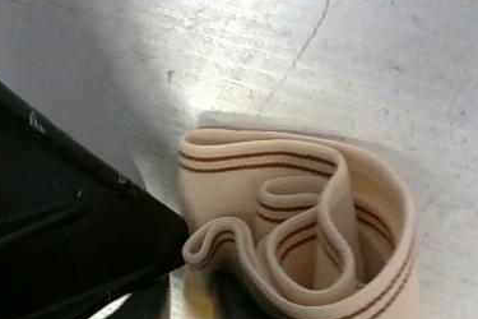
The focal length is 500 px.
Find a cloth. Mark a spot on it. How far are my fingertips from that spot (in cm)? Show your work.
Where the fingertips would meet: pixel (182, 273), depth ≈ 14.9 cm
Cloth: pixel (304, 215), depth ≈ 12.3 cm
Forward = object depth - fingertip depth = 12.3 - 14.9 = -2.6 cm
Right of the fingertips ≈ 3.0 cm
Down from the fingertips ≈ -1.8 cm
Total distance = sqrt(forward^2 + right^2 + down^2) = sqrt((-2.6)^2 + 3.0^2 + (-1.8)^2) = 4.4 cm
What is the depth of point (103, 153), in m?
0.146
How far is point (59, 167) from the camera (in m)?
0.103
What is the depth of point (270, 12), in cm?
11.8
